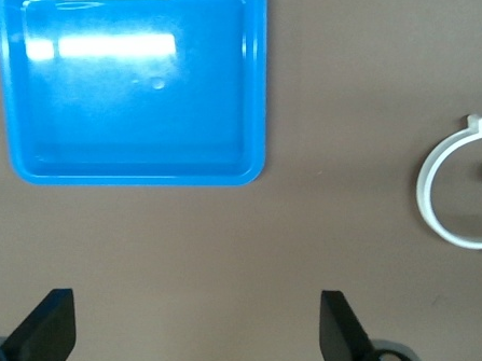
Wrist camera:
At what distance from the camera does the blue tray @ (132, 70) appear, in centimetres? It's 54.4 centimeters away.
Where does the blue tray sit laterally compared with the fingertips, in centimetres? Estimate: 10.9 centimeters left.
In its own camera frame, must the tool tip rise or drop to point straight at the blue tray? That's a move up.
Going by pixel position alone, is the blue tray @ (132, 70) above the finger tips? Yes.
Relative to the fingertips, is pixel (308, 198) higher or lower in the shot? Pixel (308, 198) is higher in the shot.
